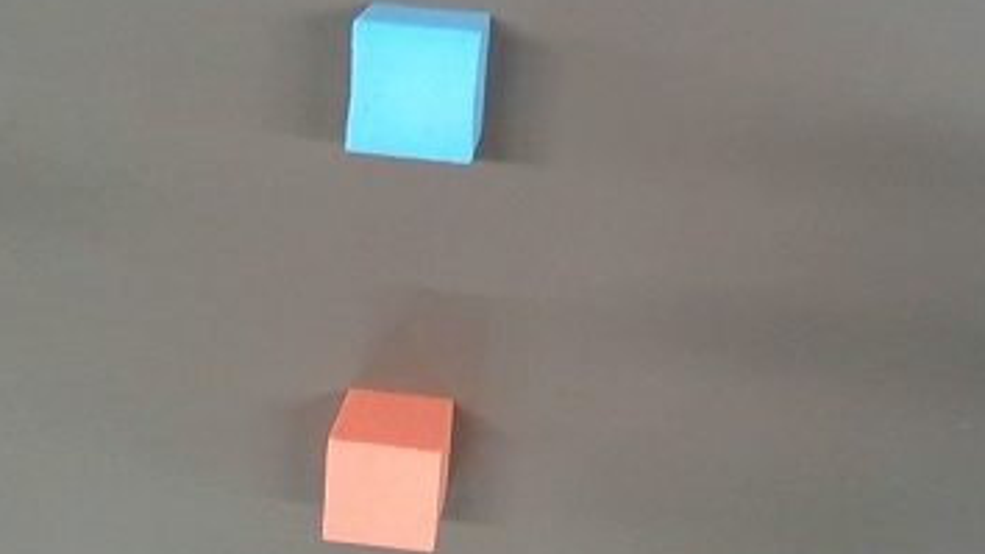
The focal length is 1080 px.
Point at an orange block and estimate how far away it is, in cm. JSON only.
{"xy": [393, 471], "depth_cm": 56.8}
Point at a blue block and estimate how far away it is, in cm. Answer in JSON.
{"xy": [418, 82], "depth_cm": 49.3}
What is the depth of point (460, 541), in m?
0.652
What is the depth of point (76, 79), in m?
0.556
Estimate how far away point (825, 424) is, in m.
0.622
